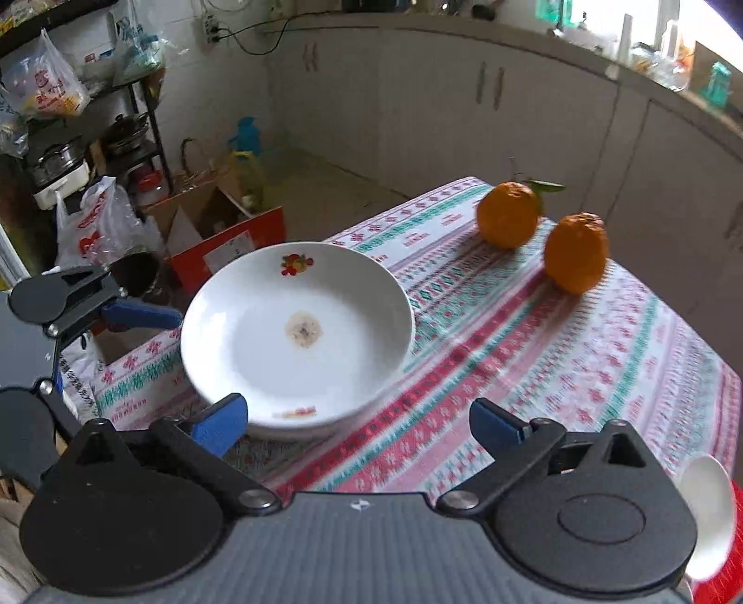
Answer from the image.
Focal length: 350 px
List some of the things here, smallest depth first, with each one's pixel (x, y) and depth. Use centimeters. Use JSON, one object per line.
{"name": "white plate", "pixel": [309, 334], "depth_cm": 30.2}
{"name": "orange fruit", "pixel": [576, 255], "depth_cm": 30.7}
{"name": "orange fruit", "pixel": [508, 216], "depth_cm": 35.4}
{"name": "white plastic bag", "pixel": [106, 228], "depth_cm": 89.3}
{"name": "red cardboard box", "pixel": [205, 220], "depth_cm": 99.4}
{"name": "metal cooking pot", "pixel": [127, 133], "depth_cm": 100.3}
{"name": "black metal rack", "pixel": [148, 150], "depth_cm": 107.3}
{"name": "blue plastic bottle", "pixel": [247, 139], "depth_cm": 141.9}

